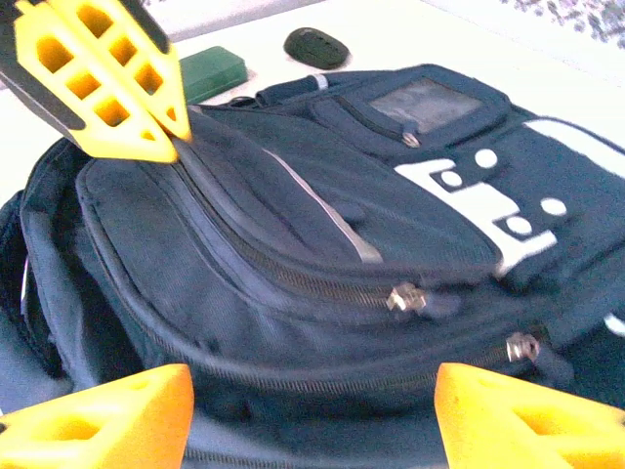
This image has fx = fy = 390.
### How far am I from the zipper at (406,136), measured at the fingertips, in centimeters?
Roughly 26.4 cm.

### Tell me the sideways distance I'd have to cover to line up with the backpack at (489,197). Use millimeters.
123 mm to the right, approximately.

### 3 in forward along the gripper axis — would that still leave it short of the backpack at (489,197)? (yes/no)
Yes.

